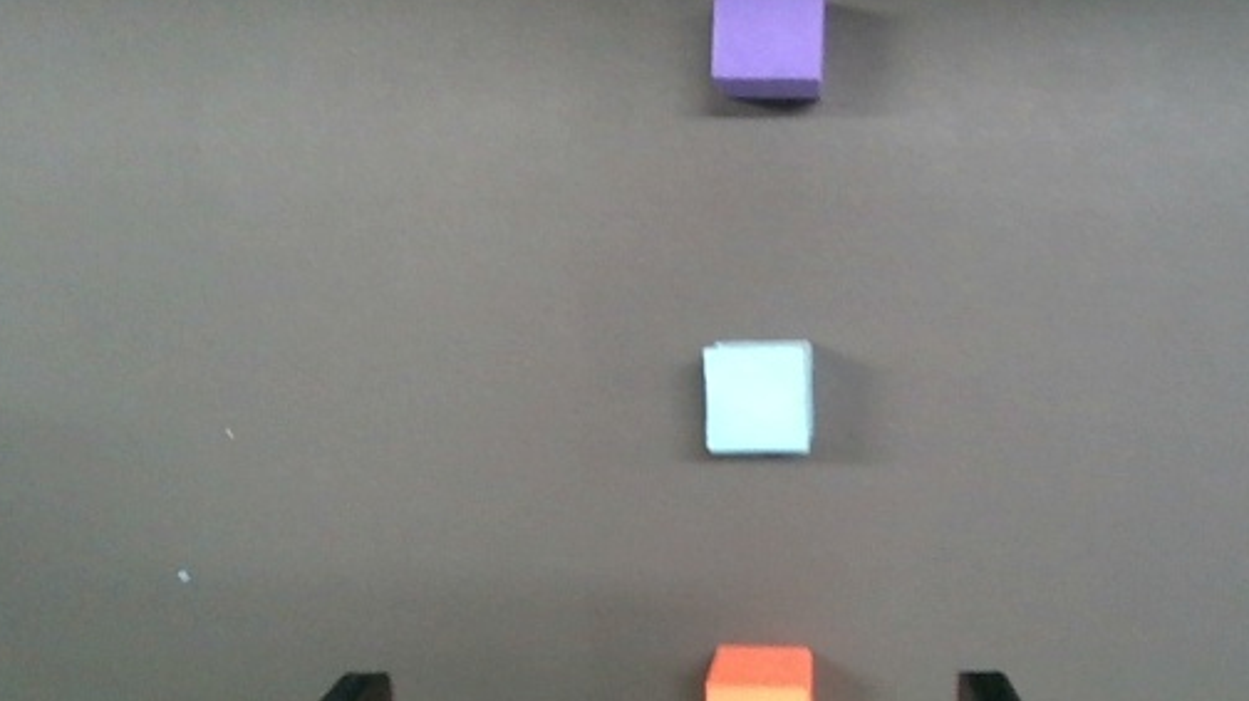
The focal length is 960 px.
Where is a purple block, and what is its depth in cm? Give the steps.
Position in the image: (766, 11)
Edge pixels: (714, 34), (823, 34)
Span in pixels = 823 - 714 = 109 px
Real span ≈ 6.2 cm
Distance = focal length · real span / span in pixels = 960 · 6.2 / 109 = 54.6 cm
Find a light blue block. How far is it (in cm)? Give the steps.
Position in the image: (754, 377)
Edge pixels: (758, 343), (758, 452)
Span in pixels = 452 - 343 = 109 px
Real span ≈ 6.5 cm
Distance = focal length · real span / span in pixels = 960 · 6.5 / 109 = 57.2 cm
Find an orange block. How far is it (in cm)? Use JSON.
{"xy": [759, 684], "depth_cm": 58.0}
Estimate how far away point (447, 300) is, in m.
0.635
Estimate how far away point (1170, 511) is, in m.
0.589
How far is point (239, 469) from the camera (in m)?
0.664
